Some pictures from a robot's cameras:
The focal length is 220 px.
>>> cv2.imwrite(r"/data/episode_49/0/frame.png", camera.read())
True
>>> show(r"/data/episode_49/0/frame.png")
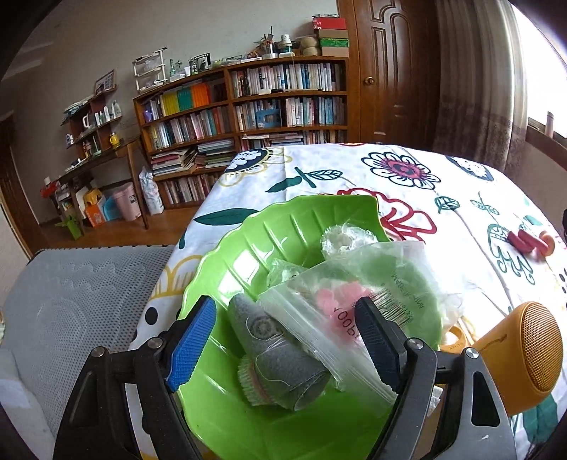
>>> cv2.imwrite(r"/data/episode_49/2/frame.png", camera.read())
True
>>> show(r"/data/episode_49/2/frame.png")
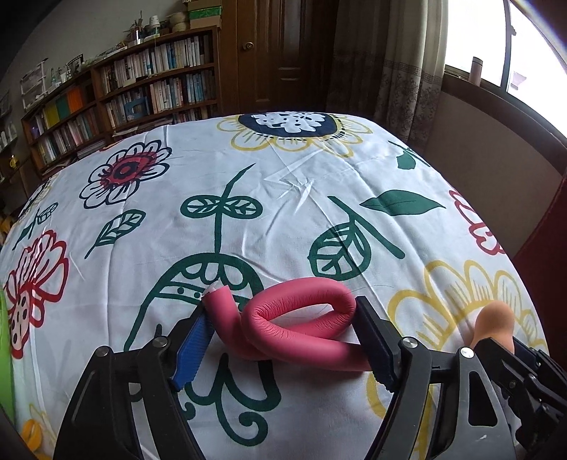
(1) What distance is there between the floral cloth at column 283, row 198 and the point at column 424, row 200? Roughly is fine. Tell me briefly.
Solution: Roughly 15cm in a straight line.
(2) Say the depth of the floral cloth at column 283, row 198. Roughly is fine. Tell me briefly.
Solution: Its depth is about 19cm.
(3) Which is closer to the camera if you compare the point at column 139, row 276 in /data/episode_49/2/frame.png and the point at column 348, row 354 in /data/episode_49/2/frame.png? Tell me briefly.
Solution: It's the point at column 348, row 354 in /data/episode_49/2/frame.png.
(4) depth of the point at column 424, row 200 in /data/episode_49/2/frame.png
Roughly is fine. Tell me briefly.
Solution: About 20cm.
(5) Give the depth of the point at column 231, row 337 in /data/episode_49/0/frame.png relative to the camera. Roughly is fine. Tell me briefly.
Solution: Looks like 14cm.
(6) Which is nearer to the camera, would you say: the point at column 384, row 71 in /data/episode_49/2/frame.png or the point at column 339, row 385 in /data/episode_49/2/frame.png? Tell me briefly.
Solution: The nearer one is the point at column 339, row 385 in /data/episode_49/2/frame.png.
